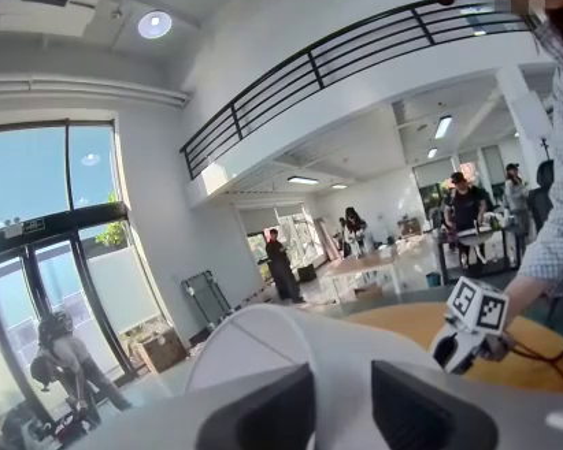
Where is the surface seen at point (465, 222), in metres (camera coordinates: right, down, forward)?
(2.205, -0.127, 1.917)

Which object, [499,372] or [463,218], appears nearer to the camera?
[499,372]

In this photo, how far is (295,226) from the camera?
588.5cm

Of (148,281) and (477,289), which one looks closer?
(477,289)

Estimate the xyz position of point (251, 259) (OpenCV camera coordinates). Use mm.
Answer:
(-683, 747, 4650)

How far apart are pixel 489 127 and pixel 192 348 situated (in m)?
7.217

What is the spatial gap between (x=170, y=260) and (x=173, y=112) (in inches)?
116.13

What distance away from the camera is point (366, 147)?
3.739m

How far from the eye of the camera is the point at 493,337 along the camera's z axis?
7.10 inches

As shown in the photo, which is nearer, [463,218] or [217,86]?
[463,218]

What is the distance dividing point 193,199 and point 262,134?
1.803m

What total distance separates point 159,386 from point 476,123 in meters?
6.731

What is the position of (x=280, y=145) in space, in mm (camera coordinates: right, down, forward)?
(-42, -1056, 2778)

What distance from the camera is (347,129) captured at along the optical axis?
2959 mm

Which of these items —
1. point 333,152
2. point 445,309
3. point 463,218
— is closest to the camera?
point 445,309

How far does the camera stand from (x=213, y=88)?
11.595ft

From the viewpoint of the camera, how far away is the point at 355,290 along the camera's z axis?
2824 mm

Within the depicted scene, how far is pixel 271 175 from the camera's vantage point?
4.324 m

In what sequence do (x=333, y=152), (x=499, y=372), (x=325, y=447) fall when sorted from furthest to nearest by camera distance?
(x=333, y=152) > (x=499, y=372) > (x=325, y=447)

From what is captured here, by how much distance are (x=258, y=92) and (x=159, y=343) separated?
386.7 cm

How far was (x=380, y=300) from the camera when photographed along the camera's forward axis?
233.8 cm

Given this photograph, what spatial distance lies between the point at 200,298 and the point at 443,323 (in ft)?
11.759

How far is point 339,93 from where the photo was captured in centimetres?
226.6
